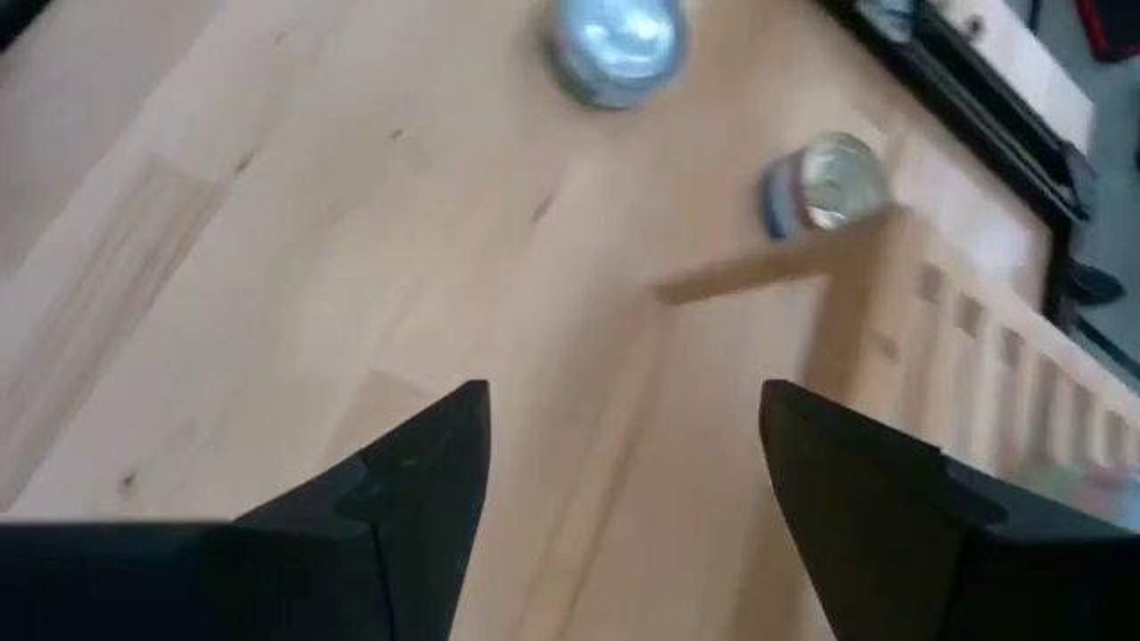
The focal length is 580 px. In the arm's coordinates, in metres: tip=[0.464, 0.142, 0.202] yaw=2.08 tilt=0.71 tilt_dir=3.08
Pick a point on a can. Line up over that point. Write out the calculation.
Can: at (825, 187)
Where the gripper would land: (421, 435)
Gap right in the image ≈ 0.240 m
Gap up in the image ≈ 0.159 m
Image right, in the arm's axes = (cos(yaw), sin(yaw)) = (cos(2.08), sin(2.08)) = (-0.487, 0.873)
Image up, in the arm's axes = (-sin(yaw), cos(yaw)) = (-0.873, -0.487)
Move = gap right · image right + gap up · image up = 0.240 · (-0.487, 0.873) + 0.159 · (-0.873, -0.487) = (-0.256, 0.132) m
Target = tip + move = (0.464, 0.142) + (-0.256, 0.132) = (0.208, 0.274) m
Distance to move = √((-0.256)² + 0.132²) = 0.288 m
Lined up before moving (within 0.02 m)? 0.288 ≥ 0.02, so no
